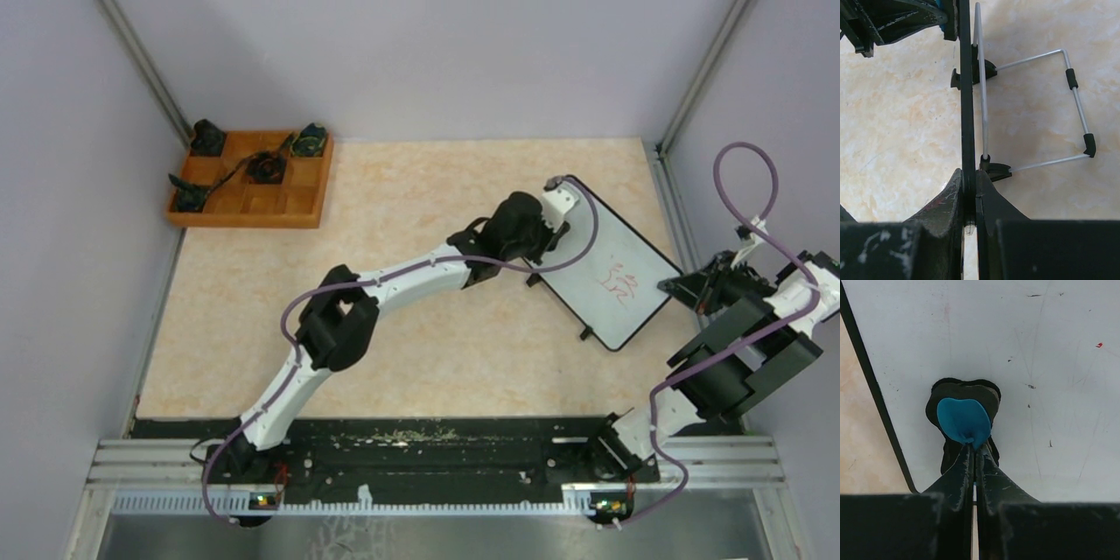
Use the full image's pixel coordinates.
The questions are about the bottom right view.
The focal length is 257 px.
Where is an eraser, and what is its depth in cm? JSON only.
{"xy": [963, 418], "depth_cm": 12.1}
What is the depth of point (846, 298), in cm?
9.7
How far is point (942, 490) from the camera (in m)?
0.083
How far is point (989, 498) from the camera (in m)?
0.076
